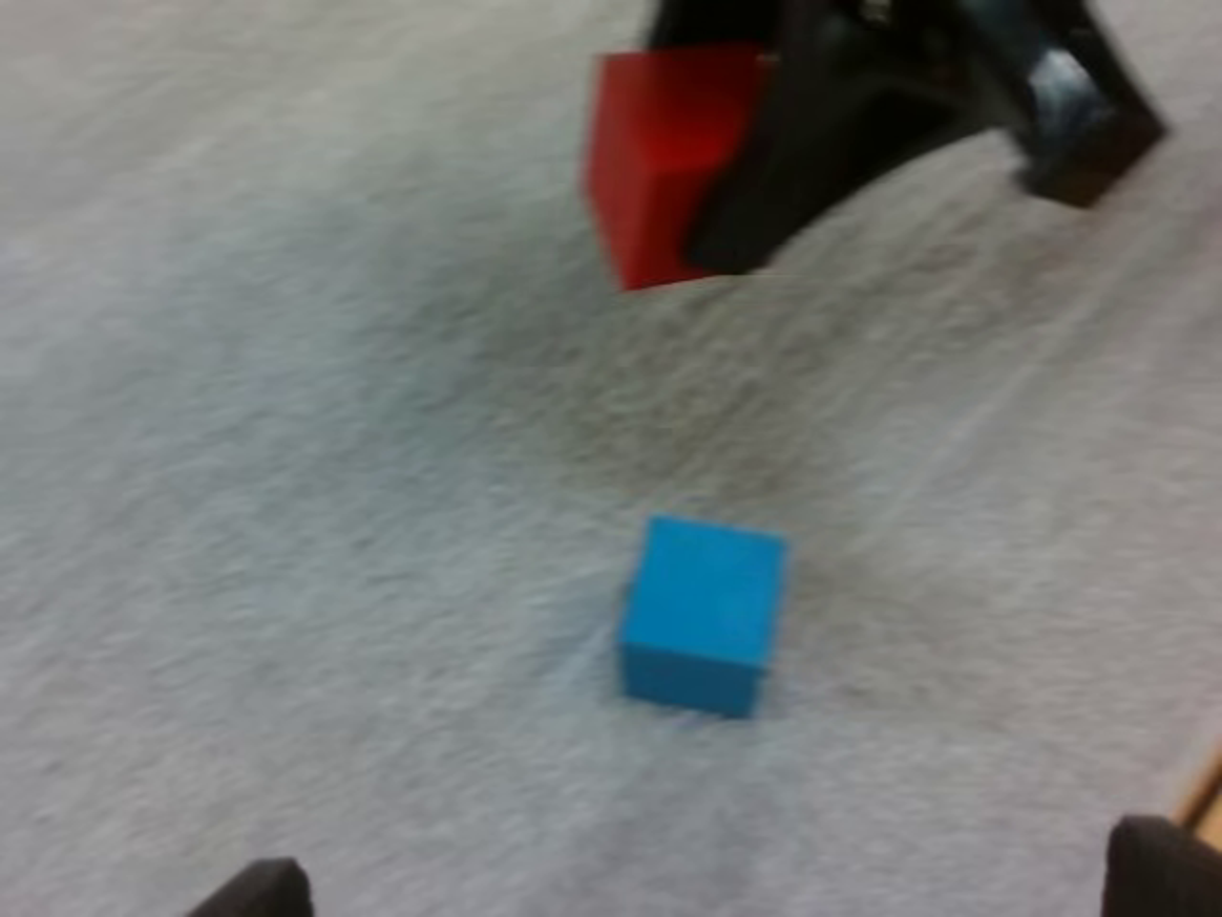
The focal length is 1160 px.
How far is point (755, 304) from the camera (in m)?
0.41
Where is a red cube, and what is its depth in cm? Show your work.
Location: (673, 109)
Edge pixels: (654, 285), (686, 50)
Apparent size = sqrt((686 - 654)**2 + (285 - 50)**2) = 237 px
Actual size ~ 5.4 cm
Depth = focal length * actual size / apparent size = 1160 * 5.4 / 237 = 26.4 cm
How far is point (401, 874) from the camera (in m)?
0.30
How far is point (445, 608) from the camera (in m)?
0.34
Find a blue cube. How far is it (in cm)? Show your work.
Location: (697, 635)
Edge pixels: (629, 603), (773, 630)
Apparent size = sqrt((773 - 629)**2 + (630 - 603)**2) = 147 px
Actual size ~ 3.6 cm
Depth = focal length * actual size / apparent size = 1160 * 3.6 / 147 = 28.4 cm
